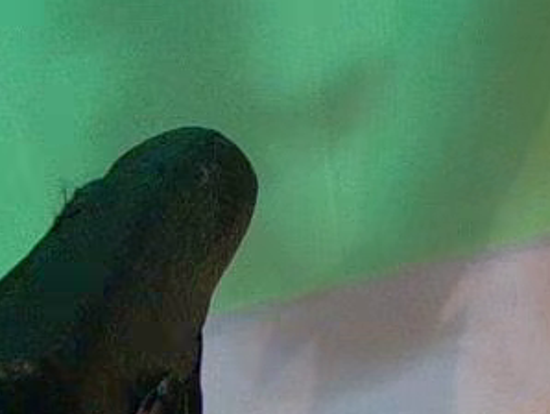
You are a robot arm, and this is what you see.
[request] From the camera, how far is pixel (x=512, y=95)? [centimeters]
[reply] 33.0
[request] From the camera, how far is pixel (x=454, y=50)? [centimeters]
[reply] 30.9
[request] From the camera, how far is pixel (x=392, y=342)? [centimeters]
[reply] 44.0
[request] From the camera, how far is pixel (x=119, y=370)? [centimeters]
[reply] 7.2
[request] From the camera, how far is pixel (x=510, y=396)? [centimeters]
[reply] 51.1
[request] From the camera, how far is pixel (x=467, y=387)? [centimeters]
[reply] 49.1
